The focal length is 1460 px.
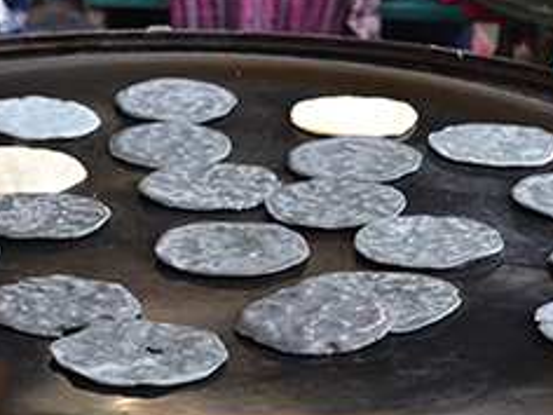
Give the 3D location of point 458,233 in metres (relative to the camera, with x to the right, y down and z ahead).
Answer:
(0.22, 0.03, 1.76)

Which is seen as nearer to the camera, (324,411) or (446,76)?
(324,411)

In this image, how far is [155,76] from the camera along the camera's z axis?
7.62 ft

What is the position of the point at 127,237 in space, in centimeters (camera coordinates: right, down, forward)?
(-18, 4, 176)

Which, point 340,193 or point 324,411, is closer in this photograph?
point 324,411

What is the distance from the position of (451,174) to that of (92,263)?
55cm

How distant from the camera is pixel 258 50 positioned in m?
2.48

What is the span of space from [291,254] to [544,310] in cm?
30

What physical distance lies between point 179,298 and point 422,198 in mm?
435

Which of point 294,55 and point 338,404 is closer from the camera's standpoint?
point 338,404

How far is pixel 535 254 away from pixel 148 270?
460 millimetres

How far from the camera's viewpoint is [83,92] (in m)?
2.23

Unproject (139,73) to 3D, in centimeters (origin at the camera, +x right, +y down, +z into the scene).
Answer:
(-22, -21, 233)

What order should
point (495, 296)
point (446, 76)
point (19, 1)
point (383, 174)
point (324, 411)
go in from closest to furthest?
point (324, 411)
point (495, 296)
point (383, 174)
point (446, 76)
point (19, 1)

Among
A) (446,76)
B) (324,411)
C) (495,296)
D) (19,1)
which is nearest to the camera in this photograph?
(324,411)

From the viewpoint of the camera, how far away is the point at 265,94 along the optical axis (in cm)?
227

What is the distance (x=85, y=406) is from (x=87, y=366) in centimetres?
6

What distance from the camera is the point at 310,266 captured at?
1703mm

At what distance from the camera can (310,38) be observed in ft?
8.00

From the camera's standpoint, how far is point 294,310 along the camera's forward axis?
1542 mm

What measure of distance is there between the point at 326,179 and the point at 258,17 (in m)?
2.83

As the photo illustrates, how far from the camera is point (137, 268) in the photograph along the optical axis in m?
1.67

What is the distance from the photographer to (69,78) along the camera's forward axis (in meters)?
2.29
